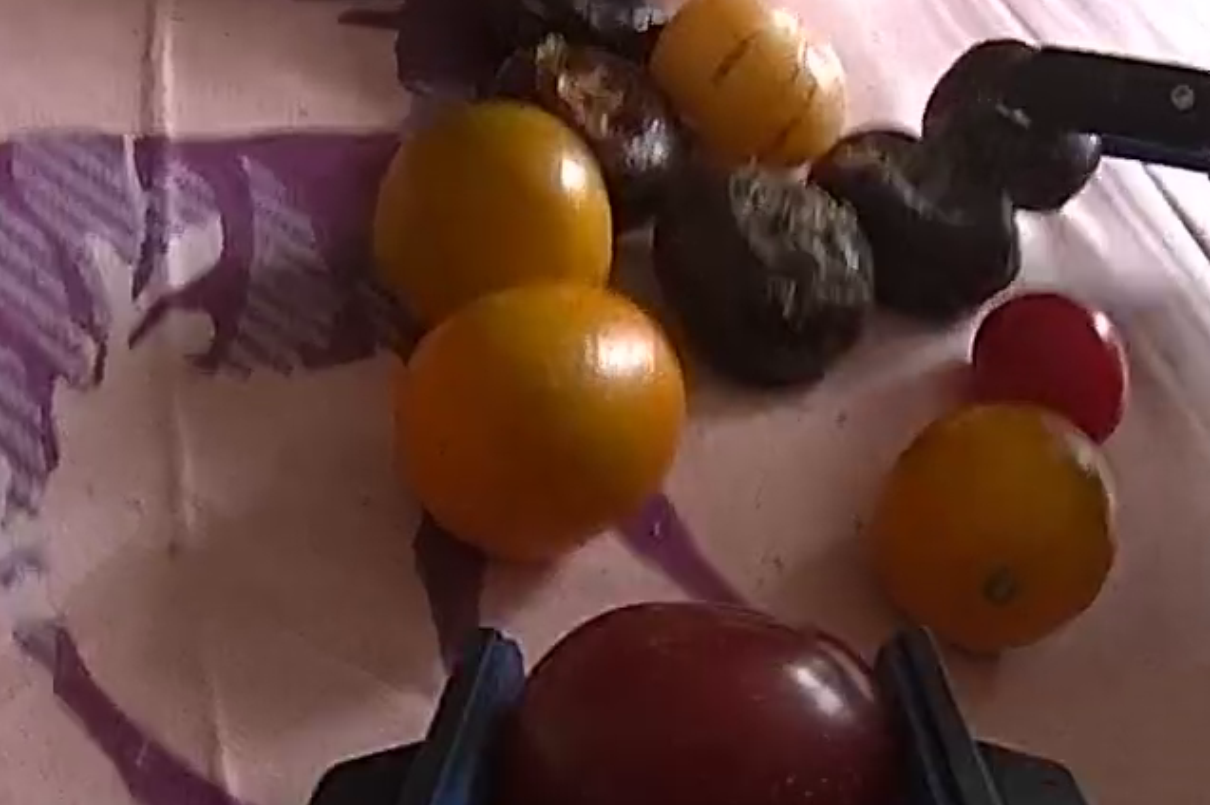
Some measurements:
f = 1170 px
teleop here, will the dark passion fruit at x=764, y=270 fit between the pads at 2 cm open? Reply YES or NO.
NO
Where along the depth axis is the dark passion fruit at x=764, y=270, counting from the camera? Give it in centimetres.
19.0
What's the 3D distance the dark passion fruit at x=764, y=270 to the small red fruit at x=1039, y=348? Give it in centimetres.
5.5
